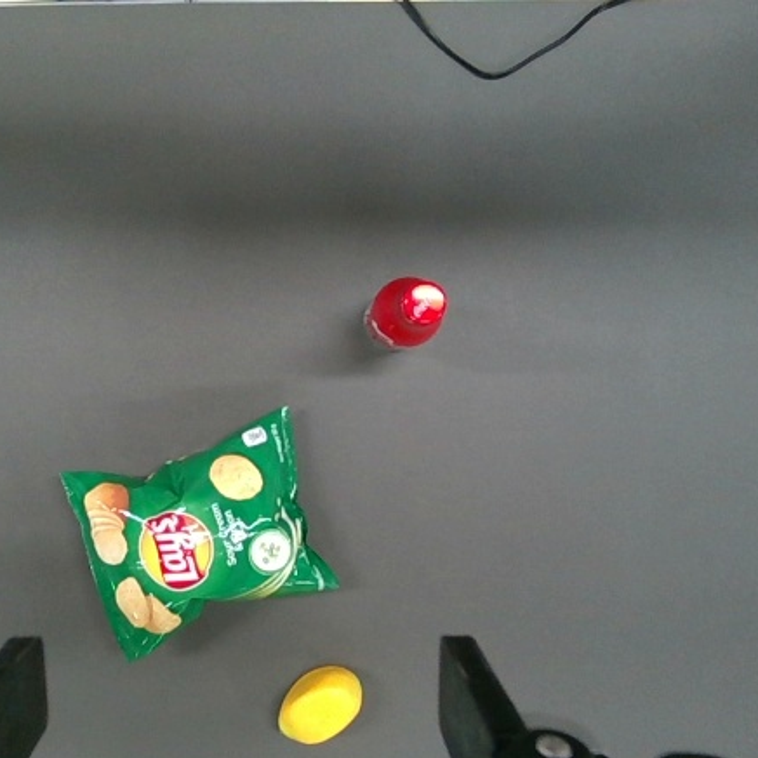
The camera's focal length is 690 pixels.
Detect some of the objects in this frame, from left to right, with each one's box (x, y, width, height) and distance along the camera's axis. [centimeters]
- green chip bag: [63, 407, 276, 254], 53.4 cm
- yellow lemon: [278, 666, 84, 78], 58.9 cm
- red bottle: [363, 276, 84, 73], 47.9 cm

